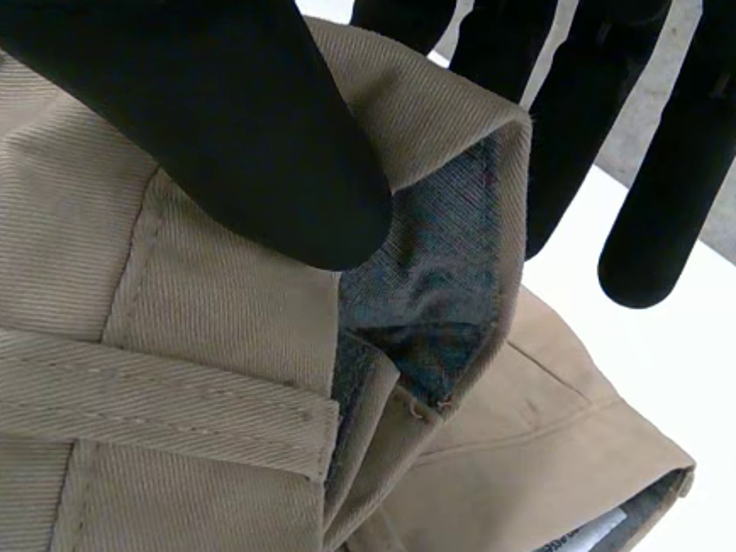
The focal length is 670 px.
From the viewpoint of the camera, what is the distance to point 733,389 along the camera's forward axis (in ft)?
1.250

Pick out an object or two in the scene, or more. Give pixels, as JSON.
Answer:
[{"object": "waistband", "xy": [148, 391]}]

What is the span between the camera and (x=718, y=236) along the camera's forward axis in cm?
59.5

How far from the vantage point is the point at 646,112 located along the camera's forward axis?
604 mm

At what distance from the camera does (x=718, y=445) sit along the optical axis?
1.067ft

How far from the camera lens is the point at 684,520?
0.886 feet

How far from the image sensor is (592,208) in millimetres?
539

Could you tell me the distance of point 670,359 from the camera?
1.253 ft
